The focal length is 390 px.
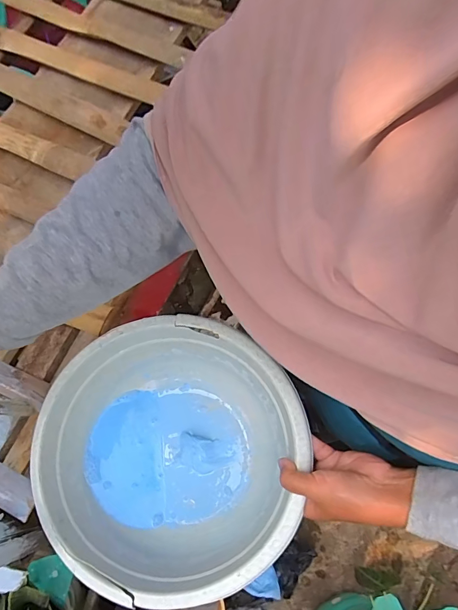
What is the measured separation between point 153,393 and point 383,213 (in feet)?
1.234

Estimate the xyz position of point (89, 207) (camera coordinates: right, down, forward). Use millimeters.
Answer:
(-116, -71, 320)

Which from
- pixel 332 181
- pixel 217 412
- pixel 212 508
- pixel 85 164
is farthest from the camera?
pixel 85 164

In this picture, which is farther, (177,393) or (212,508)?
(177,393)

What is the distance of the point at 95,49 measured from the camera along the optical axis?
27.70 inches

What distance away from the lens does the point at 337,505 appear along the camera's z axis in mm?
320

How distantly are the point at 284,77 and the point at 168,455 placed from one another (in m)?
0.412

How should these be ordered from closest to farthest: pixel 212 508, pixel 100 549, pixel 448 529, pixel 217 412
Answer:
pixel 448 529 < pixel 100 549 < pixel 212 508 < pixel 217 412

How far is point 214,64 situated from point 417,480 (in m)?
0.338

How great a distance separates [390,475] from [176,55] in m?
0.680

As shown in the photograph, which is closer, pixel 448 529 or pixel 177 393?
pixel 448 529

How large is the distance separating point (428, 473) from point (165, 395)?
312 millimetres

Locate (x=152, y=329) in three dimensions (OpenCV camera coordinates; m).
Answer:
(-0.093, 0.036, 0.444)

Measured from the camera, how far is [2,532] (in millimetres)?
341

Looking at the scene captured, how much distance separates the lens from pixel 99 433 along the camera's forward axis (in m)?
0.476

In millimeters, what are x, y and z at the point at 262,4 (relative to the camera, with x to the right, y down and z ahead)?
(12, -147, 242)

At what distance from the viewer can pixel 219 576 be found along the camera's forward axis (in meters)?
0.331

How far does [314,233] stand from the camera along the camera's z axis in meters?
0.271

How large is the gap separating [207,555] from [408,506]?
227 mm

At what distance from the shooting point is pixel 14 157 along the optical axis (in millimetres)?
604

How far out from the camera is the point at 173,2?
75.2cm

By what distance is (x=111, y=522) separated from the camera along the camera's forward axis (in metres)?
0.422
